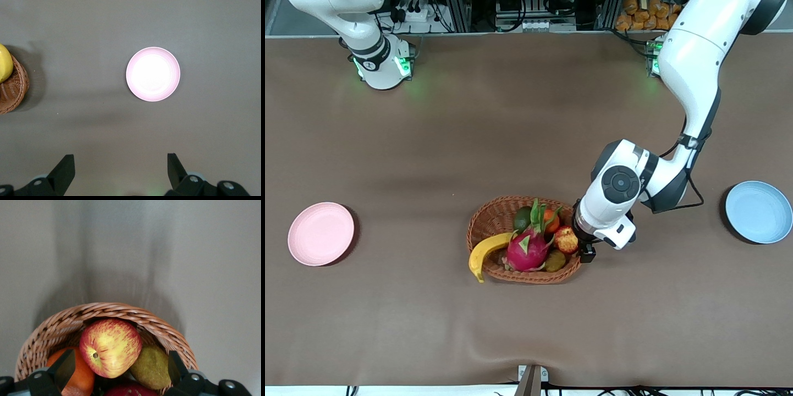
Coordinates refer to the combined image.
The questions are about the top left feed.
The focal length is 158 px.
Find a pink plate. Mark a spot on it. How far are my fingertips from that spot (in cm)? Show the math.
Where the fingertips would meet: at (120, 156), depth ~ 16.4 cm
Pink plate: at (153, 74), depth ~ 58.7 cm
Forward = object depth - fingertip depth = 58.7 - 16.4 = 42.3 cm
Right of the fingertips ~ 9.1 cm
Down from the fingertips ~ -15.1 cm
Distance = sqrt(forward**2 + right**2 + down**2) = sqrt(42.3**2 + 9.1**2 + (-15.1)**2) = 45.8 cm
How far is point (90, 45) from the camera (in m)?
0.578
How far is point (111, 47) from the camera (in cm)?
57.8
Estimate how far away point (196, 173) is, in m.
0.659
